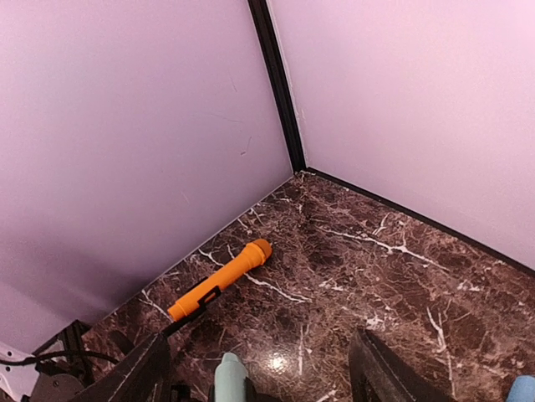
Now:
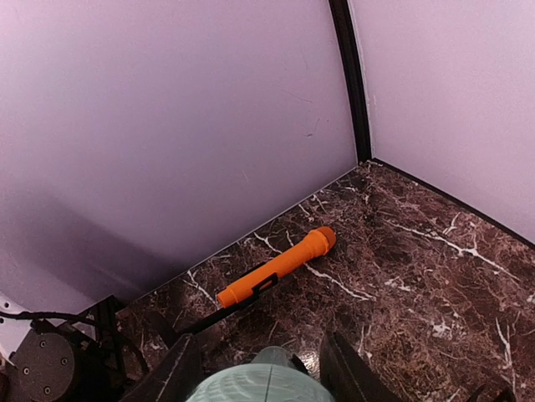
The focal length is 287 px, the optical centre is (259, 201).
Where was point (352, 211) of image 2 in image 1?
[286, 221]
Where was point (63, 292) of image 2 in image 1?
[32, 322]
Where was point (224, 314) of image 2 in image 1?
[177, 326]
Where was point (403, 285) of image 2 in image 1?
[336, 285]
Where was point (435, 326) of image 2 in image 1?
[368, 320]
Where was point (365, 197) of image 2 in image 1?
[299, 206]
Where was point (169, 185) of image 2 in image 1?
[116, 213]
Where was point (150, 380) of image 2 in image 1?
on the gripper
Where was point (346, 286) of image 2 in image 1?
[284, 291]
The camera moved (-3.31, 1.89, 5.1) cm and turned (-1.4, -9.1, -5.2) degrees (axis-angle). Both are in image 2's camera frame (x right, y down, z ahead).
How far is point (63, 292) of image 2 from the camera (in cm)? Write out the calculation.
Match in image 1: (32, 322)
Lens distortion: too large to triangulate
Depth by eye ≈ 50.7 cm
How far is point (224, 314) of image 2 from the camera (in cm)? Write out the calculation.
Match in image 1: (177, 326)
Lens distortion: too large to triangulate
Depth by eye ≈ 42.6 cm
